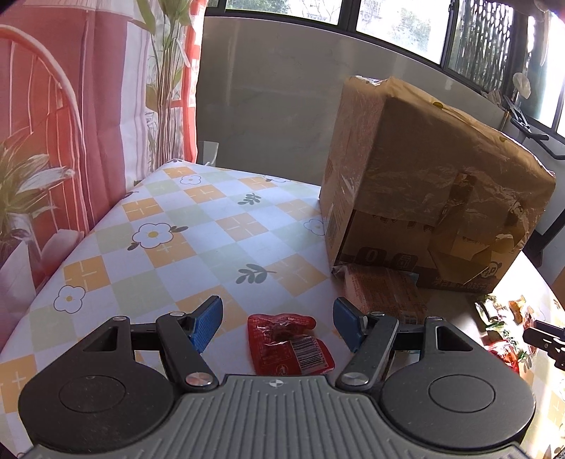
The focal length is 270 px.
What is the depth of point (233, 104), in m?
1.279
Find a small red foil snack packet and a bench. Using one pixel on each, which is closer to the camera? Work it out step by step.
Small red foil snack packet: pixel (288, 344), depth ~ 21.5 cm
Bench: pixel (198, 226), depth ~ 35.1 cm
Depths: 21.5 < 35.1
Closer to the camera: small red foil snack packet
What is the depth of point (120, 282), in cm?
25.0
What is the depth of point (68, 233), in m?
0.288
